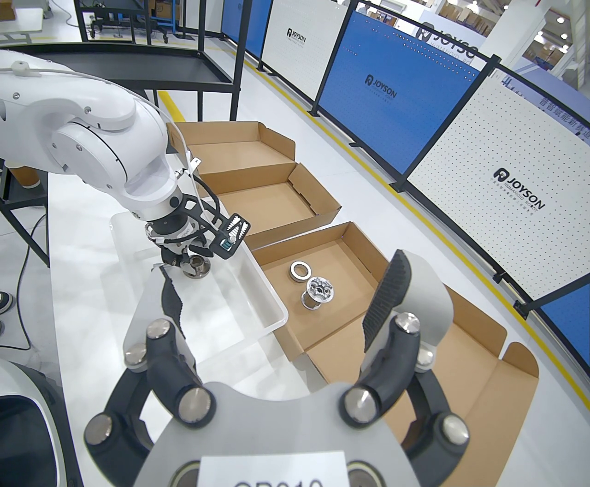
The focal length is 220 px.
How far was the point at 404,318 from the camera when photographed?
8.0cm

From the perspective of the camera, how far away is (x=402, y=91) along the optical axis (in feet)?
5.391

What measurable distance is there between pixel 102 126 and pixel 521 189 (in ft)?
6.435

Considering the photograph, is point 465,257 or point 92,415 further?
point 465,257

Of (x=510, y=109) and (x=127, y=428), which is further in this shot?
(x=510, y=109)

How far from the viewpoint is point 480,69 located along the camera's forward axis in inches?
51.03

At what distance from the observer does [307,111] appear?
2.326 m

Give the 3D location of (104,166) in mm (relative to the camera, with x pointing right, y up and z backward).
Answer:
(-188, 78, -215)

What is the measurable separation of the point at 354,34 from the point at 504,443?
8.491 feet

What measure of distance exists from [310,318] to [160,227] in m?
0.312

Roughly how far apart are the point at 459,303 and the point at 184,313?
20.08 inches

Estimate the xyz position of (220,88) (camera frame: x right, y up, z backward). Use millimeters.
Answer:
(-215, 472, -653)

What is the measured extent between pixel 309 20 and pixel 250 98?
98.6 cm

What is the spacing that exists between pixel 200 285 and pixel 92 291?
6.83 inches

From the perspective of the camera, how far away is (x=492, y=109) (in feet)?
4.231

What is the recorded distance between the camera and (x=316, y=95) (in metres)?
2.207

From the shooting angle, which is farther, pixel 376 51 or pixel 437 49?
pixel 376 51

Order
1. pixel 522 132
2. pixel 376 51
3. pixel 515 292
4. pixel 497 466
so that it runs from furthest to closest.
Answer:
pixel 376 51 → pixel 515 292 → pixel 522 132 → pixel 497 466

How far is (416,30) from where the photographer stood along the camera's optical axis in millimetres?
1489

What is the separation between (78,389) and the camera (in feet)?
0.934

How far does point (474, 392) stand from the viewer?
32.8 cm

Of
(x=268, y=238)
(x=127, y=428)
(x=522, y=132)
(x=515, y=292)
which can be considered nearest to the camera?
(x=127, y=428)

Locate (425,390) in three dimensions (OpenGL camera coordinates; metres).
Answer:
(0.046, -0.051, -0.074)
